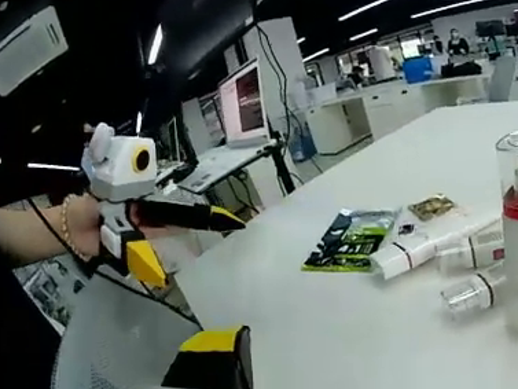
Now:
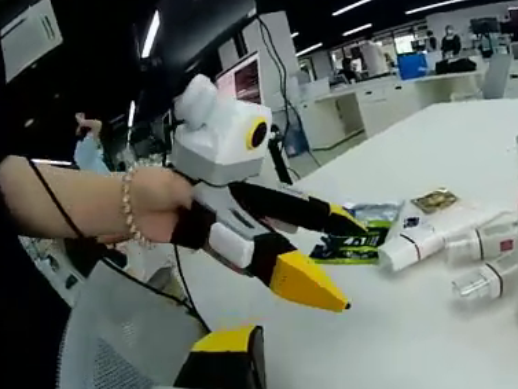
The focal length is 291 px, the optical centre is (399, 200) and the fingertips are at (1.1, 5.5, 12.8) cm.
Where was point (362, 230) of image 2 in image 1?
[357, 237]
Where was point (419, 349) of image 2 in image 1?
[407, 360]
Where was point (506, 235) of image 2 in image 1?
[499, 243]
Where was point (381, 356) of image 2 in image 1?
[372, 366]
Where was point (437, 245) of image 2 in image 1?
[429, 253]
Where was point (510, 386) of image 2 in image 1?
out of view
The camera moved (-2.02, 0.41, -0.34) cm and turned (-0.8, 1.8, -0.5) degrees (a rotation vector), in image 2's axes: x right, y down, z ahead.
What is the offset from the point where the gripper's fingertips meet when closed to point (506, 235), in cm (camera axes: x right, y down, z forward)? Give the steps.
Same point in image 1: (499, 243)
Lens distortion: small
Corrected for the turn = (499, 243) rotated by (0.8, -1.8, 0.5) degrees = (488, 239)
Disparity in x = 488 - 506 = -18 px
Pixels from centre = 488 - 399 = 89 px
Depth = (focal length × move right - pixels from centre × move ahead) / disparity = (291 × (-2.02) - 89 × (-0.34)) / (-18) = (-587.82 - (-30.26)) / (-18) = -557.56 / (-18) = 31.0 cm
Right of the camera ≈ 12.0 cm
Down from the camera ≈ 4.0 cm
From the fingertips = (right, down, depth) - fingertips = (12.0, 4.0, 31.0) - (1.1, 5.5, 12.8) = (10.9, -1.5, 18.2) cm
Between the fingers? no
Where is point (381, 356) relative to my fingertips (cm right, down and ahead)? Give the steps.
Same point in image 1: (372, 366)
Lens distortion: too large to triangulate
Depth ≈ 23.9 cm
Right of the camera ≈ -1.7 cm
Down from the camera ≈ 14.3 cm
From the fingertips = (right, down, depth) - fingertips = (-1.7, 14.3, 23.9) - (1.1, 5.5, 12.8) = (-2.8, 8.8, 11.1) cm
Between the fingers? no
